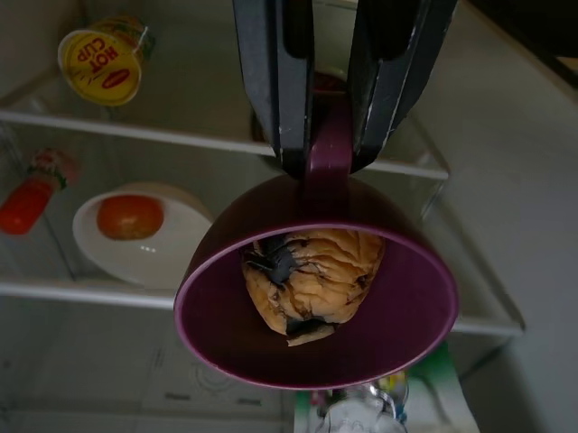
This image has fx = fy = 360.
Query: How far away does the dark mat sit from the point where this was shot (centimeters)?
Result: not in the image
Query: Give the depth of the surface at x=307, y=330 relative to the camera. Give it in centimeters.
Result: 14.1 centimetres
